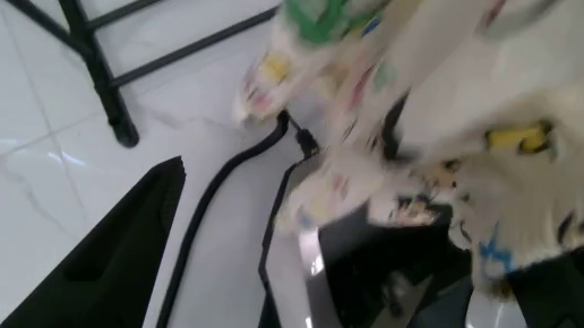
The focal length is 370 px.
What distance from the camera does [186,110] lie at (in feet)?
2.601

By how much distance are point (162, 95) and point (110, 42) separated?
169 millimetres

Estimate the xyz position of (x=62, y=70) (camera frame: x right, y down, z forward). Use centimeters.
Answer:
(-49.4, -20.1, 79.9)

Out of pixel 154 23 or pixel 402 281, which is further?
pixel 154 23

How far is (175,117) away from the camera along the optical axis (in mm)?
790

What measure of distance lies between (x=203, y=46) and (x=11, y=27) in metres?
0.418

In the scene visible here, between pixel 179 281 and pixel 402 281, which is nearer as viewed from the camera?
pixel 402 281

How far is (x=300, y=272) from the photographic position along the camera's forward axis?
51.0 cm

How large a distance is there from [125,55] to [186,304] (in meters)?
0.546

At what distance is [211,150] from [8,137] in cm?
42.6

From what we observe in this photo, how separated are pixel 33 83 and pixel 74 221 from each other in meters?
0.313

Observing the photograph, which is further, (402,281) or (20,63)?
(20,63)

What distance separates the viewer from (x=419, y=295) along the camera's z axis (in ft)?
0.994

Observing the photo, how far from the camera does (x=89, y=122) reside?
2.568ft

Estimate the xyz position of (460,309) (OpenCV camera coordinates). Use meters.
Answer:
(0.132, 0.115, 0.285)

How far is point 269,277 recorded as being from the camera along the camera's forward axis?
52.1cm

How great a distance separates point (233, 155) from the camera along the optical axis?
779 millimetres

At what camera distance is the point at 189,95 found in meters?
0.798

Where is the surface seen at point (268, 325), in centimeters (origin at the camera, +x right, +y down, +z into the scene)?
(-3.4, 23.2, 51.9)

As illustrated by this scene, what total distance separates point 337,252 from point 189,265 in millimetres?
364

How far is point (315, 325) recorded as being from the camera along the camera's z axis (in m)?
0.502
